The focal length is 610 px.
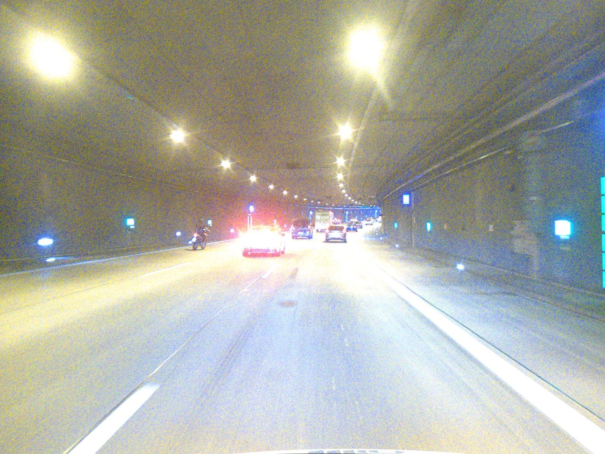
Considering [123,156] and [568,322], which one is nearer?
[568,322]

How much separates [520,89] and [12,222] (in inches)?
653

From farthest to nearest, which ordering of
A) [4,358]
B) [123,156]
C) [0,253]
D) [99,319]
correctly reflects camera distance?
1. [123,156]
2. [0,253]
3. [99,319]
4. [4,358]

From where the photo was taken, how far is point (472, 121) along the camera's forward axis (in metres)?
19.6

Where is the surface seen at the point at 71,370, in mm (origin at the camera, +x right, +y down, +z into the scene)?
(-2370, 1405, 6365)

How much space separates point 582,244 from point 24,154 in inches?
728

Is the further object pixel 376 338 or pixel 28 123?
pixel 28 123

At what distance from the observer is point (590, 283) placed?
41.6ft

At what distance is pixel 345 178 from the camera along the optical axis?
170 feet

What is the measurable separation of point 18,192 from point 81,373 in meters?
17.1

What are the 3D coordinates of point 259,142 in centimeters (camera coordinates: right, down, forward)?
(-193, -363, 2752)

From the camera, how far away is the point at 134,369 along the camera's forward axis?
253 inches

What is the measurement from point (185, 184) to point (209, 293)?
32.8 m

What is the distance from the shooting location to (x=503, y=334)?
8562 mm

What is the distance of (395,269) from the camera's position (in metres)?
21.5

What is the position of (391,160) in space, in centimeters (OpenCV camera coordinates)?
(536, -384, 3663)

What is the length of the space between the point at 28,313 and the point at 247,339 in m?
4.36

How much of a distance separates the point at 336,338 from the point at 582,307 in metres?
5.41

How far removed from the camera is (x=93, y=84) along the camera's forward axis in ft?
51.9

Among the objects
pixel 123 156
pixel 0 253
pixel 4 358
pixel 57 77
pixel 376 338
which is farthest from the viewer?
pixel 123 156

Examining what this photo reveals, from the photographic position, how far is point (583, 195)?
511 inches

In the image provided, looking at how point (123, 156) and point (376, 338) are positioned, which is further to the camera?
point (123, 156)

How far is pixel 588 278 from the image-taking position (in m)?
12.9
